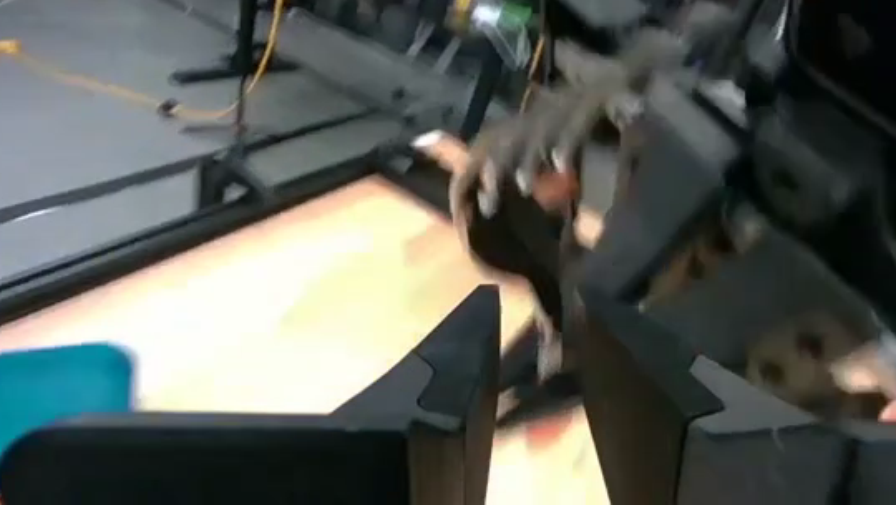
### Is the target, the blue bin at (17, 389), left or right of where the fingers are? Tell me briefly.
Measured against the claw, the blue bin lies left.

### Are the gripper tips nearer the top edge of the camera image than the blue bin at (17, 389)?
Yes.

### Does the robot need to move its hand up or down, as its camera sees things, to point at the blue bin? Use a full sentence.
To point right at the blue bin, the image-frame shift for the gripper is down.

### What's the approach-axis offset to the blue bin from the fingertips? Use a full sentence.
In the pointing direction, the distance still to close between the jaws and the blue bin is 0.11 m.

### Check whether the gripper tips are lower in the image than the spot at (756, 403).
No.

